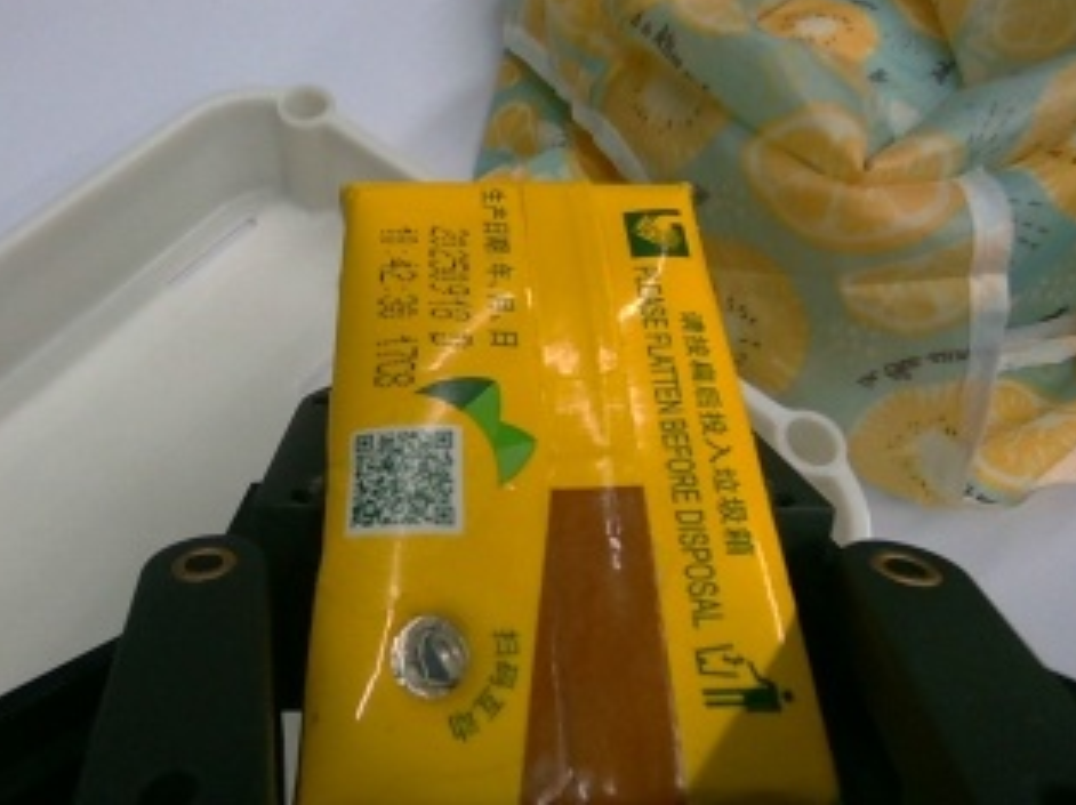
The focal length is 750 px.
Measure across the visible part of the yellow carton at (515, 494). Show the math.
Real size ≈ 4.3 cm
Edge pixels: (330, 494), (765, 494)
Apparent size = 765 − 330 = 435 px
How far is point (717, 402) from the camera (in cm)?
7.8
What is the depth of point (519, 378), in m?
0.08
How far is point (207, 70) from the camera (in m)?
0.27
